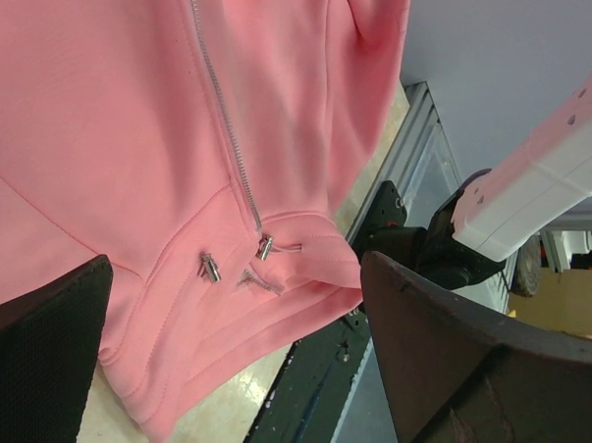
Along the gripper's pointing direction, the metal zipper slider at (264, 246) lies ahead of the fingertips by 0.13 m.
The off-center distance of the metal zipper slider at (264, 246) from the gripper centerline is 0.02 m right.
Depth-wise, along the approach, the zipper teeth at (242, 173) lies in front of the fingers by 0.15 m.
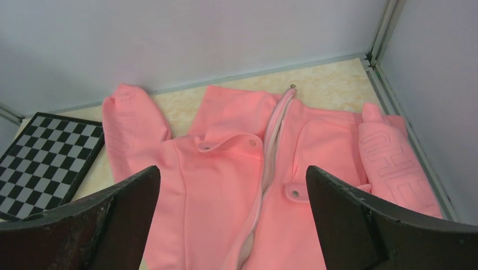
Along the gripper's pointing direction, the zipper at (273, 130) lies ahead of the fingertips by 0.29 m.
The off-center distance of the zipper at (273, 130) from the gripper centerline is 0.08 m right.
